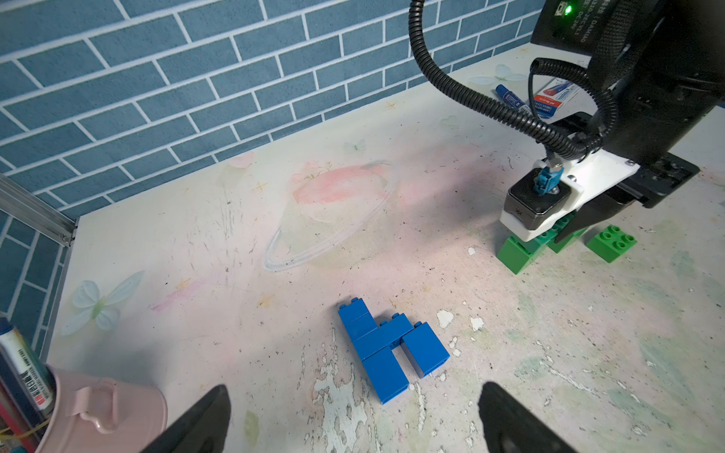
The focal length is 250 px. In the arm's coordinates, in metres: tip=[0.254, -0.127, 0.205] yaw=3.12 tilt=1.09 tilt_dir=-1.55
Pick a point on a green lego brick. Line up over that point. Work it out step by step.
Green lego brick: at (610, 244)
Where the gripper would land: (372, 418)
Offset right in the image ≈ 0.294 m
Offset up in the image ≈ 0.160 m
Image right, in the arm's axes = (cos(yaw), sin(yaw)) = (cos(3.12), sin(3.12)) = (-1.000, 0.022)
Image up, in the arm's axes = (-sin(yaw), cos(yaw)) = (-0.022, -1.000)
Move = offset right * image right + offset up * image up = 0.294 * (-1.000, 0.022) + 0.160 * (-0.022, -1.000) = (-0.298, -0.154) m
Target = tip + move = (0.254, -0.127) + (-0.298, -0.154) = (-0.044, -0.281) m
Length of the move = sqrt((-0.298)^2 + (-0.154)^2) = 0.335 m
Lined up before moving (within 0.02 m)? 0.335 >= 0.02, so no
